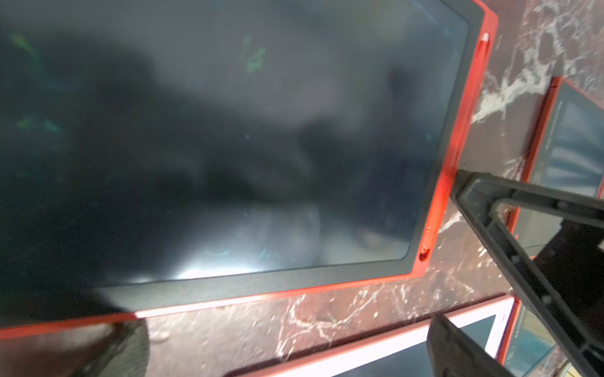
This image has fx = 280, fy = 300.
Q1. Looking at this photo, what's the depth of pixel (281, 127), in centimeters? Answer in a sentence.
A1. From where the picture was taken, pixel (281, 127) is about 10.0 cm away.

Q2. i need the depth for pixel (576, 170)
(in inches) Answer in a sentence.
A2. The z-distance from the camera to pixel (576, 170) is 11.3 in.

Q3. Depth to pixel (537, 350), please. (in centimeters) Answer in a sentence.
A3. The depth of pixel (537, 350) is 38.6 cm.

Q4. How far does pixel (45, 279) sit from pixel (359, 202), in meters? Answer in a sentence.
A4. The distance separating pixel (359, 202) and pixel (45, 279) is roughly 0.114 m.

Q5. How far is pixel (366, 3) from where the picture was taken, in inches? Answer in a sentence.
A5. From the viewpoint of this photo, pixel (366, 3) is 4.2 in away.

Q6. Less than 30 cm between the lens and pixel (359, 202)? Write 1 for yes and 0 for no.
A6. 1

